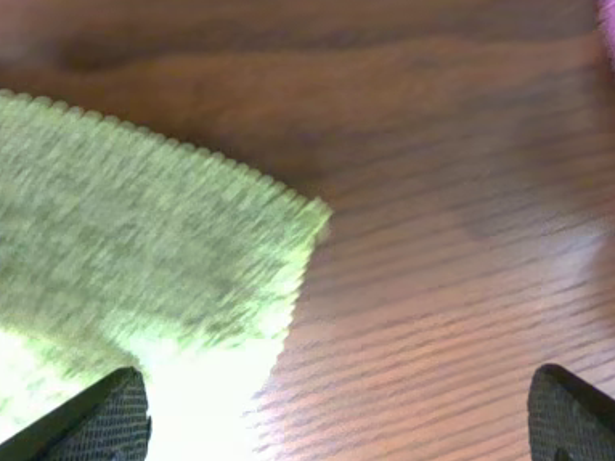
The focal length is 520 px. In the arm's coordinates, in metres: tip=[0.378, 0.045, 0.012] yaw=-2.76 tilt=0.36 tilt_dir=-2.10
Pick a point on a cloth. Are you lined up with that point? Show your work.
Cloth: at (55, 249)
Where the gripper would land: (300, 349)
Error right in the image ≈ -0.046 m
Error up in the image ≈ 0.028 m
Image right, in the arm's axes = (cos(yaw), sin(yaw)) = (cos(-2.76), sin(-2.76)) = (-0.928, -0.372)
Image up, in the arm's axes = (-sin(yaw), cos(yaw)) = (0.372, -0.928)
Move = error right · image right + error up · image up = -0.046 · (-0.928, -0.372) + 0.028 · (0.372, -0.928) = (0.053, -0.009) m
Target = tip + move = (0.378, 0.045) + (0.053, -0.009) = (0.431, 0.036) m
Length of the move = √(0.053² + (-0.009)²) = 0.054 m
Lined up (within 0.02 m)? 0.054 ≥ 0.02, so no
